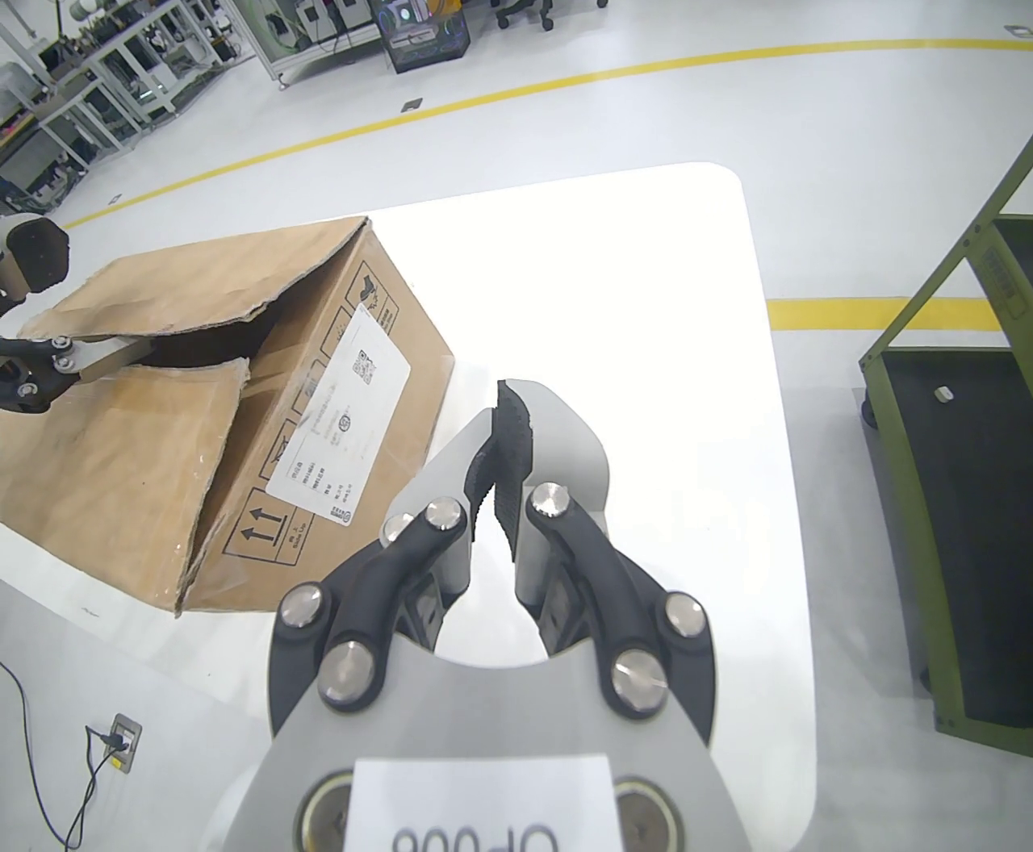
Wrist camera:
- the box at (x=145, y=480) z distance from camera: 7.4 inches
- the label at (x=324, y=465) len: 5.0 inches
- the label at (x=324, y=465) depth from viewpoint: 9.1 inches
